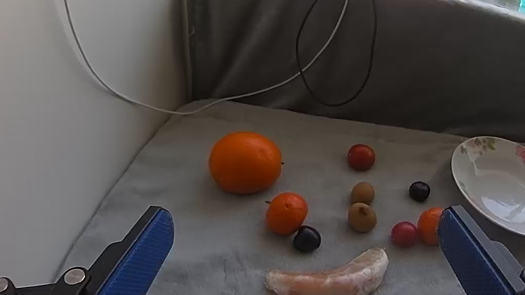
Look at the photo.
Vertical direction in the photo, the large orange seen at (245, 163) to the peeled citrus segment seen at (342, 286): down.
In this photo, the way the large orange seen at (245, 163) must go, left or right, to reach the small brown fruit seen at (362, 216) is right.
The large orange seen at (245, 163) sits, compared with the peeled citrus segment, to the left in the photo.
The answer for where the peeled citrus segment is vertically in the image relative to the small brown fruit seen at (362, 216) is down.
